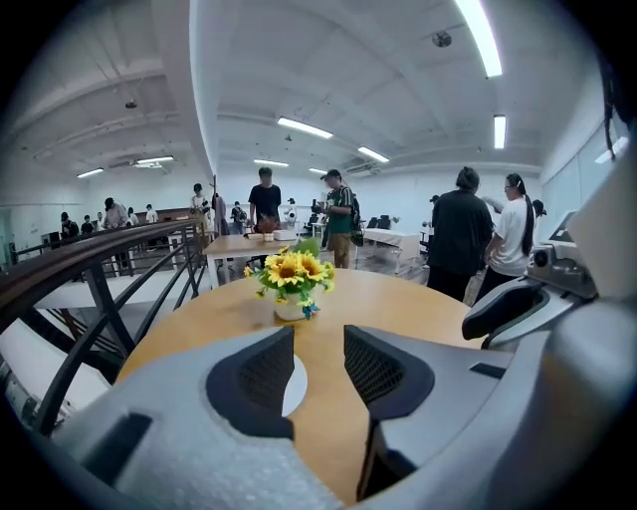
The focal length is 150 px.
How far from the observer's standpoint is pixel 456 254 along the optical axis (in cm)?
102.7

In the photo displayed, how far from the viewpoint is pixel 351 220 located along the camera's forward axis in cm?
180.5

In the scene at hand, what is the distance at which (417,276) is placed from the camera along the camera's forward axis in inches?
105.63

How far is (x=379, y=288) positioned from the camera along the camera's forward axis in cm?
57.3

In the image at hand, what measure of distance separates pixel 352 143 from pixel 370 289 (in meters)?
5.206

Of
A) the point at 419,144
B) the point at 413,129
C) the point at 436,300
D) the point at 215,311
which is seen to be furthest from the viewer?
the point at 419,144

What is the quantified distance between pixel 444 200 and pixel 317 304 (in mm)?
1460

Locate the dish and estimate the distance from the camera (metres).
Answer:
[296,387], 0.191 metres

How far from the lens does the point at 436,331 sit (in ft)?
1.028

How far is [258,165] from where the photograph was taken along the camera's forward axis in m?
5.254

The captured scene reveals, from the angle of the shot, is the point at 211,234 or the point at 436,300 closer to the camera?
the point at 436,300

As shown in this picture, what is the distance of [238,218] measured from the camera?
15.544 feet

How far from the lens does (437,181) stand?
374.5cm

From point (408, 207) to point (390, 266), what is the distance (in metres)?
2.728

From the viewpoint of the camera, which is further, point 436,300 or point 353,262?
point 353,262

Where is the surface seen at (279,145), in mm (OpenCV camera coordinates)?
(-1377, -3665, 4392)

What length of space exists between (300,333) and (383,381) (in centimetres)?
30.8

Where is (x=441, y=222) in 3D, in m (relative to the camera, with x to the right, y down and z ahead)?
(1.097, -0.277, 1.123)
